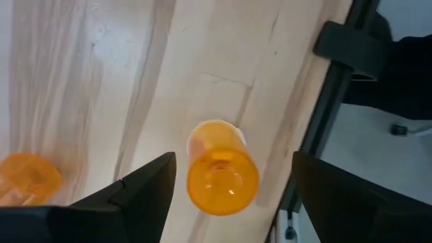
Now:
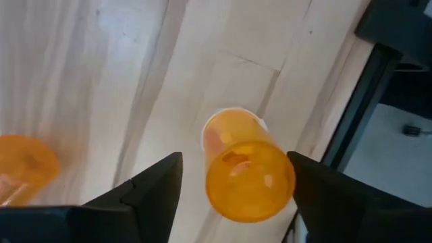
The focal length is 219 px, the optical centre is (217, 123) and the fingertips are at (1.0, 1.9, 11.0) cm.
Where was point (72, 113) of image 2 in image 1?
[73, 132]
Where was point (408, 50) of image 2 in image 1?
[358, 64]
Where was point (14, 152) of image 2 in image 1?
[22, 169]
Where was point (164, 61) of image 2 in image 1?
[152, 82]
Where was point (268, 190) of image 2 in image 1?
[238, 188]
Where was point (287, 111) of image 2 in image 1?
[260, 120]
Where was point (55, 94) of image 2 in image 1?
[58, 115]
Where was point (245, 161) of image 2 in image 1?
[220, 165]
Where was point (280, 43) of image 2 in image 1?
[250, 63]
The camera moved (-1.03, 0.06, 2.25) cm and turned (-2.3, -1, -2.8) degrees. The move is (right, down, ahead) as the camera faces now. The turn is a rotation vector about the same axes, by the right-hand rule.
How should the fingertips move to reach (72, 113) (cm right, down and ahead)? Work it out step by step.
Match in image 1: (73, 132)
Lens distortion: small
Corrected for the turn = (73, 132) rotated by (2.3, 1, 2.8) degrees = (78, 116)
Disparity in x = 78 - 72 = 6 px, too small to triangulate
Depth by eye ≈ 14.8 cm
Right of the camera = (x - centre x) × depth / focal length = (72 - 217) × 14.8 / 219 = -9.8 cm
Down from the camera = (y - centre y) × depth / focal length = (113 - 123) × 14.8 / 219 = -0.7 cm
Offset = (right, down, depth) - fingertips = (-9.8, -0.7, 14.8) - (1.0, 1.9, 11.0) = (-10.8, -2.6, 3.8) cm
Would closing now pinch that exact spot? no
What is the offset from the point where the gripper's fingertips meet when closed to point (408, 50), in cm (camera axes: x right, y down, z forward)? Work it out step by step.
Match in image 1: (358, 64)
Lens distortion: small
Corrected for the turn = (358, 64) rotated by (2.3, 1, 2.8) degrees = (368, 61)
Disparity in x = 368 - 408 = -40 px
Pixels from centre = 368 - 217 = 151 px
Depth = (focal length × move right - pixels from centre × move ahead) / disparity = (219 × (-1.03) - 151 × 2.25) / (-40) = (-225.57 - 339.75) / (-40) = -565.32 / (-40) = 14.1 cm
Right of the camera ≈ 12.5 cm
Down from the camera ≈ -4.8 cm
Offset = (right, down, depth) - fingertips = (12.5, -4.8, 14.1) - (1.0, 1.9, 11.0) = (11.5, -6.7, 3.1) cm
Would closing now pinch that exact spot? no
